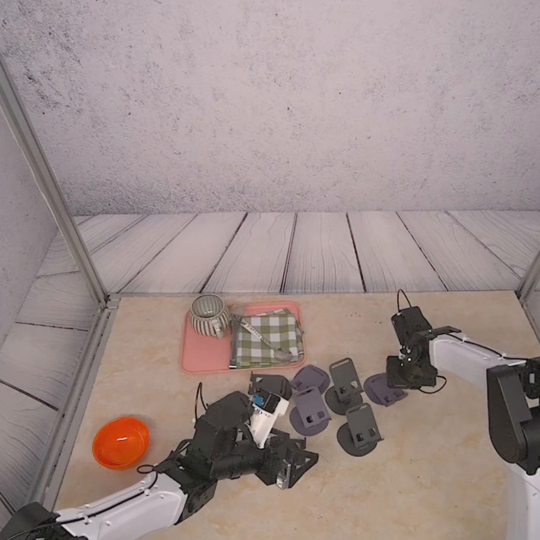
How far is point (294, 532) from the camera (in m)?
0.838
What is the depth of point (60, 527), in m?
0.462
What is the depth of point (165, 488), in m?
0.600
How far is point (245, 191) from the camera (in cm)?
104.5
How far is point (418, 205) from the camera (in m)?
1.076
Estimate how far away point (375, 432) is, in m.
0.915
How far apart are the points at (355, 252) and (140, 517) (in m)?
0.849
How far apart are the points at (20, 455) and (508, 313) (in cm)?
121.2
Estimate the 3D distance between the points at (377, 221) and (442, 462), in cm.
57.7
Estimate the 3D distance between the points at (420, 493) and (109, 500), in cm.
60.1
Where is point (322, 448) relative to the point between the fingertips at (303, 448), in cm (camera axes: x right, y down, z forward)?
4.5, 3.5, 12.9
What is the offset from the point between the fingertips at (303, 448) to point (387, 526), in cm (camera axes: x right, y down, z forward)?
15.9, 15.3, 2.5
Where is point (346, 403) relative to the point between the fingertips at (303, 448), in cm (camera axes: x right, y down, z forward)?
10.5, -5.0, 19.9
